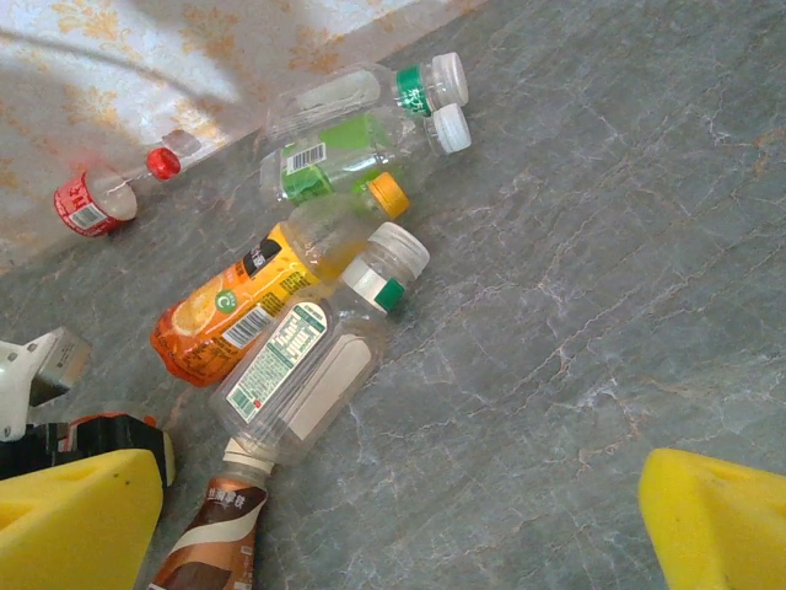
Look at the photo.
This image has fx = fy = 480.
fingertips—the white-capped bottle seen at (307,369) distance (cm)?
About 19.1 cm from the white-capped bottle seen at (307,369).
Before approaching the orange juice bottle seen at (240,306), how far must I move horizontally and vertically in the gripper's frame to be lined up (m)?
The alignment correction needed for the orange juice bottle seen at (240,306) in the tool frame is 0.107 m to the left and 0.078 m down.
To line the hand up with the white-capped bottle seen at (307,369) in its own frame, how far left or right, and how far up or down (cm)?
The in-plane displacement from the gripper axis to the white-capped bottle seen at (307,369) amounts to 5.2 cm to the left and 8.9 cm down.
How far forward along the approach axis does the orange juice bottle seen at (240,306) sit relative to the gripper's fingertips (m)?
I'd say 0.217 m.
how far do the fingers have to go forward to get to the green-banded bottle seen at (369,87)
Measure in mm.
The green-banded bottle seen at (369,87): 333 mm.
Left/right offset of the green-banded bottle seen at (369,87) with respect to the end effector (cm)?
That's 2.3 cm to the left.
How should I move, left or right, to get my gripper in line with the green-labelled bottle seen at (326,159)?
left
